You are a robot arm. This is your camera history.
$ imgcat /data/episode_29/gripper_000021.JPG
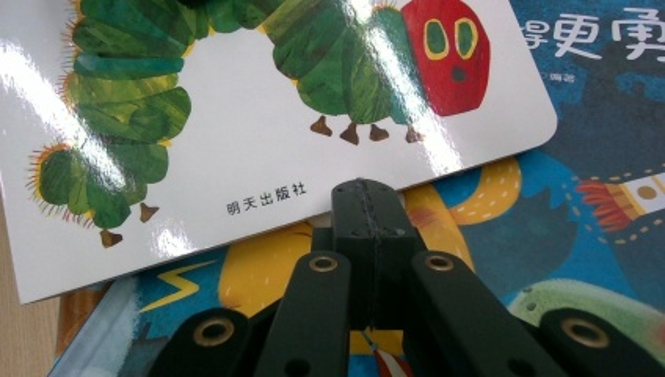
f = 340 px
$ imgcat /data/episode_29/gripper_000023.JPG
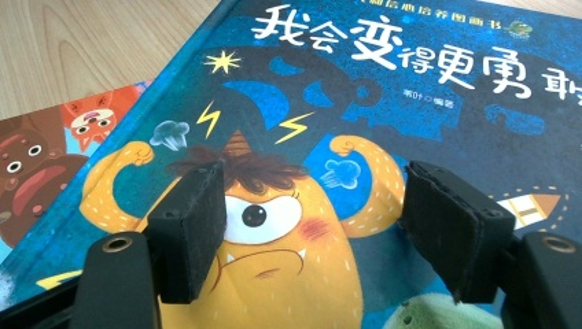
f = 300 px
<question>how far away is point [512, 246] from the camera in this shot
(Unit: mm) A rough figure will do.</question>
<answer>64</answer>
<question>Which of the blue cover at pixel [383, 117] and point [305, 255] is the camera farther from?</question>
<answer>blue cover at pixel [383, 117]</answer>
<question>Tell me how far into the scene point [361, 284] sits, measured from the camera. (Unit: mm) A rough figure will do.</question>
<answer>95</answer>
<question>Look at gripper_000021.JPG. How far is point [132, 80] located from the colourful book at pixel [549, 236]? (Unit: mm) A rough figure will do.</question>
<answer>132</answer>
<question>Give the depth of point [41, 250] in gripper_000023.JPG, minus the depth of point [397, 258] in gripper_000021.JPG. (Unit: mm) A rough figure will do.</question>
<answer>31</answer>
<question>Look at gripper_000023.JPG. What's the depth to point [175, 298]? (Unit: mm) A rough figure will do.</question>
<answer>64</answer>
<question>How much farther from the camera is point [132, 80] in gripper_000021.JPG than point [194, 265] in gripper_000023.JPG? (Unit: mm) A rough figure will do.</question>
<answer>33</answer>
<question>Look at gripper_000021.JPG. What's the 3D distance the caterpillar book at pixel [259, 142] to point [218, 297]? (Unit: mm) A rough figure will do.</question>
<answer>52</answer>
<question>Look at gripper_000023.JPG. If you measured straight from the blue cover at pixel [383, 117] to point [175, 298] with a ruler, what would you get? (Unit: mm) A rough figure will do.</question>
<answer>105</answer>
